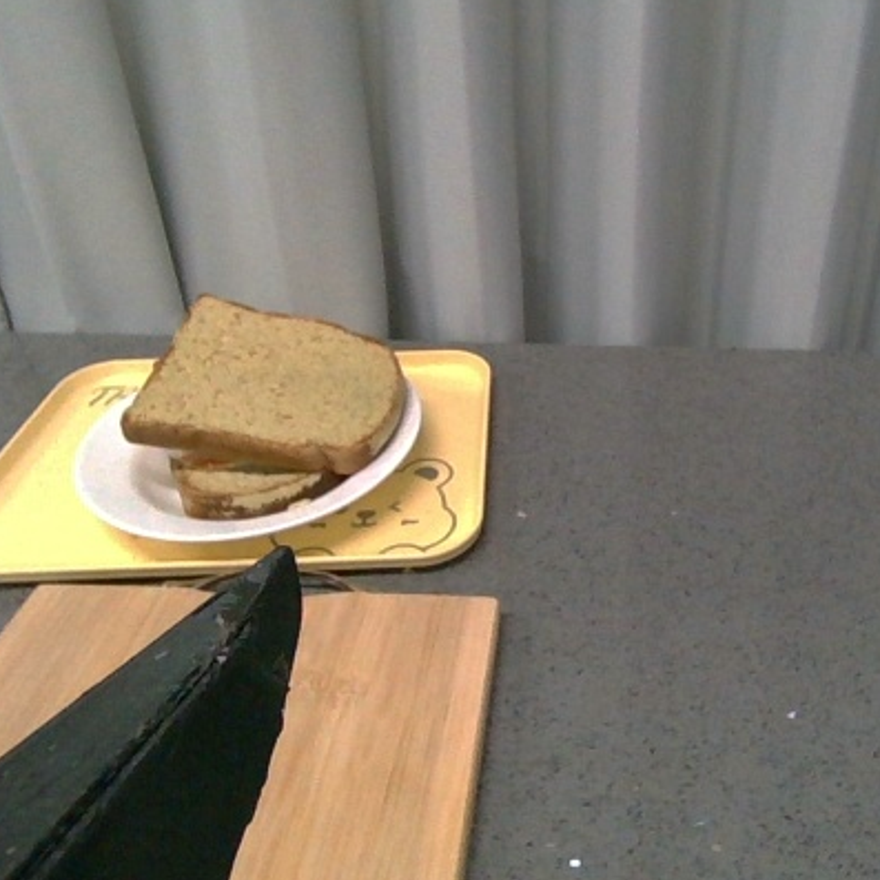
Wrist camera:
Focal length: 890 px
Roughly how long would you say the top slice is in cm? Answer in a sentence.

That's around 14.2 centimeters.

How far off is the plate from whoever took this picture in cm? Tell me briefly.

50.7 centimeters.

